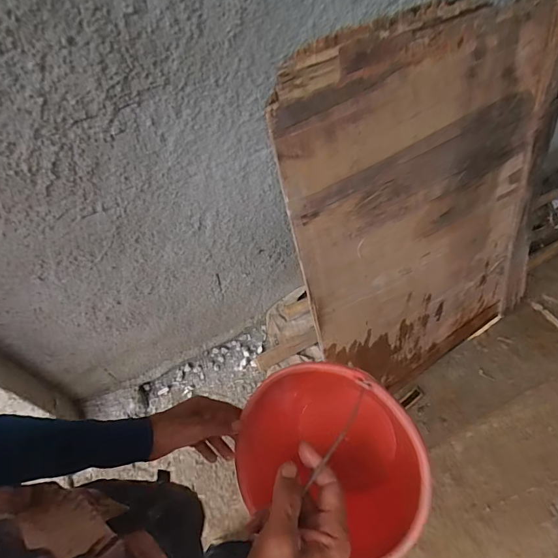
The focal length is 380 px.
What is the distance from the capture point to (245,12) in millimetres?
639

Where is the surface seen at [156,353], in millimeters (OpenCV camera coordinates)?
(-433, 262, 1345)

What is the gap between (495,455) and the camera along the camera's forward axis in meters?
1.314

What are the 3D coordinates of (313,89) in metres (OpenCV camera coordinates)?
(0.068, -0.381, 0.762)

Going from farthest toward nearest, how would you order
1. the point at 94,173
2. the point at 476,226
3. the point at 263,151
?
1. the point at 476,226
2. the point at 263,151
3. the point at 94,173

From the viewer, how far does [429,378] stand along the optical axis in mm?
1437

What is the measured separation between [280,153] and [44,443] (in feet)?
2.108

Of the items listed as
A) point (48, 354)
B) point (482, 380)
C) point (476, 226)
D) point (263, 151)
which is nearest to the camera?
point (263, 151)

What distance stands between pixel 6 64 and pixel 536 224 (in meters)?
2.138

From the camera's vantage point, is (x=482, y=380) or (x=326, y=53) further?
(x=482, y=380)

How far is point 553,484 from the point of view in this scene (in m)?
1.277

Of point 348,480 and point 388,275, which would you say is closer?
point 348,480

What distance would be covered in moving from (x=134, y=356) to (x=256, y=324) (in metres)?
0.477

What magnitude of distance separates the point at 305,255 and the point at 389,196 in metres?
0.264

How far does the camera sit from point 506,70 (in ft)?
3.283

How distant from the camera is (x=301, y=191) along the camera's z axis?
35.01 inches

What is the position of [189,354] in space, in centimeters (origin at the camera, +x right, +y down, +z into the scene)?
(-34.4, 28.9, 146.0)

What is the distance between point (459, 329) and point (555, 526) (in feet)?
2.125

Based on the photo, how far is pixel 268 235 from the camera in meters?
1.162

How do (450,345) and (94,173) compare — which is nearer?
(94,173)

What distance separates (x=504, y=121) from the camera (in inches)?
42.28

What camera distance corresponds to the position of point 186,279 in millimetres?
1114

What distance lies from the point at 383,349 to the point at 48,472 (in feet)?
3.342
